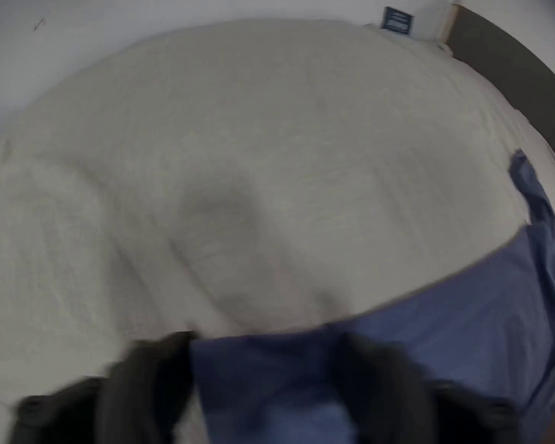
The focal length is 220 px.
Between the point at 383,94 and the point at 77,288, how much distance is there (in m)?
0.363

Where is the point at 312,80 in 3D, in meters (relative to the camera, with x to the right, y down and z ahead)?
(0.043, -0.168, 0.221)

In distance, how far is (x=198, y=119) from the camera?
0.175 metres

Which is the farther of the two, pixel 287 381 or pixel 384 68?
pixel 384 68

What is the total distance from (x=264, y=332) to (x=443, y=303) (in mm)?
121

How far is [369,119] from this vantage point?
190 millimetres

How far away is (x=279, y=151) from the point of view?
158 millimetres

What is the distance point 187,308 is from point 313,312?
68mm

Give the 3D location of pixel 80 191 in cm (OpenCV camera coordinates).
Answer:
(-17.0, -3.1, 13.4)

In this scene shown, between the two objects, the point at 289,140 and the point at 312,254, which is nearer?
the point at 312,254

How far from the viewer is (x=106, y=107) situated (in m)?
0.198

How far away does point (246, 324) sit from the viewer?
10.3 centimetres

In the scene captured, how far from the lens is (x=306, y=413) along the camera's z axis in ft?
0.275

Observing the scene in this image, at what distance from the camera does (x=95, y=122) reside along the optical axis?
182mm

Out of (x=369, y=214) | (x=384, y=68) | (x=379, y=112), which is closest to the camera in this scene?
(x=369, y=214)

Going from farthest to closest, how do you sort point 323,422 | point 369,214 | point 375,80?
point 375,80 > point 369,214 > point 323,422

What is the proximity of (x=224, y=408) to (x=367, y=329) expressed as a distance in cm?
9.0

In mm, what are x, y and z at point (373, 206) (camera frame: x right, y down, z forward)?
(66, -11, 141)

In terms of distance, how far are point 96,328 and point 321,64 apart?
0.373m

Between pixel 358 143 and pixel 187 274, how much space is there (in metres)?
0.165

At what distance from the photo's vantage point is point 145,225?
12.4cm

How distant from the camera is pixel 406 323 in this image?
0.106 metres

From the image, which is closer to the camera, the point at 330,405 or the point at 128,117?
the point at 330,405
